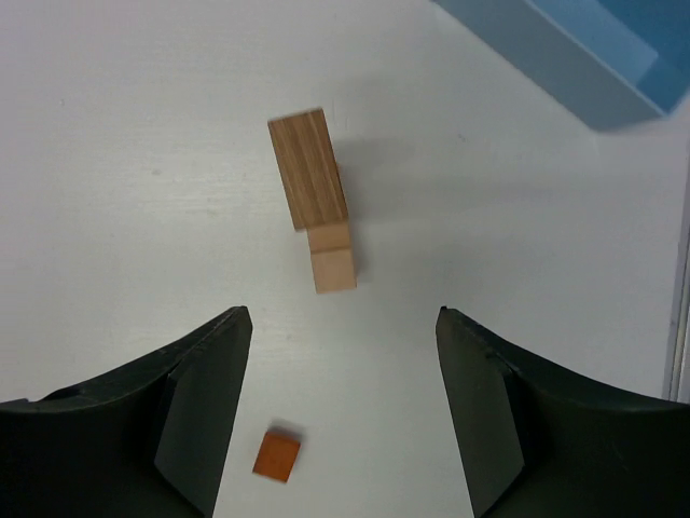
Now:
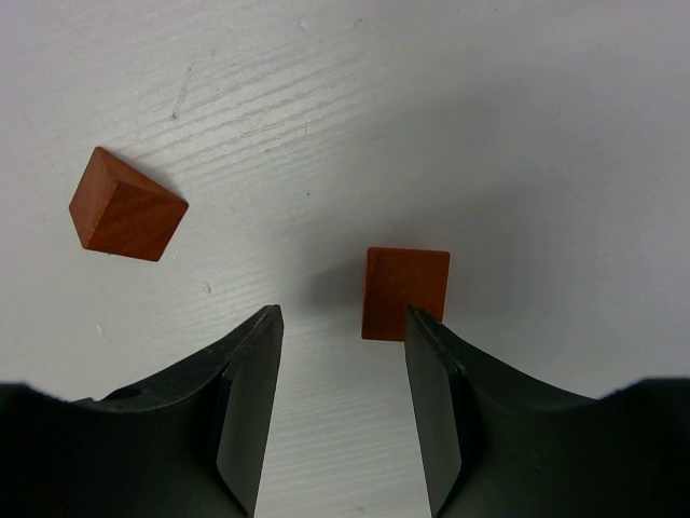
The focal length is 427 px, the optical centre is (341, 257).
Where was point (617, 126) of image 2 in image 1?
[385, 404]
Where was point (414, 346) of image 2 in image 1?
on the gripper
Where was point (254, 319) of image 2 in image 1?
on the gripper
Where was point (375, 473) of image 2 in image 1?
out of view
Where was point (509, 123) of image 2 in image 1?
[341, 391]
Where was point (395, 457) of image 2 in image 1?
out of view
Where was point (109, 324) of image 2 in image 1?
hidden
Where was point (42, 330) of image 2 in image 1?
hidden
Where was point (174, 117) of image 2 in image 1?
hidden
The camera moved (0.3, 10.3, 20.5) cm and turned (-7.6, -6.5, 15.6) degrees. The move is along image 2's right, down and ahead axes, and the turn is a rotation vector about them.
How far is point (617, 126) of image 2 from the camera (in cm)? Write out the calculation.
Same point in image 1: (385, 404)
Lens distortion: small
Corrected for the turn = (385, 404) rotated by (7.6, 6.5, -15.6) degrees = (462, 323)
Parallax in y = 323 − 126 = 197 px
Pixels from centre = 323 − 257 = 66 px
Depth = (focal length × move down − pixels from centre × move ahead) / parallax = (427 × 10.3 − 66 × 20.5) / 197 = (4398.1 − 1353) / 197 = 3045.1 / 197 = 15.5 cm
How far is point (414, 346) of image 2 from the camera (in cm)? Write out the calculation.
Same point in image 1: it moves with the camera, so can't triangulate
Depth ≈ 12.7 cm
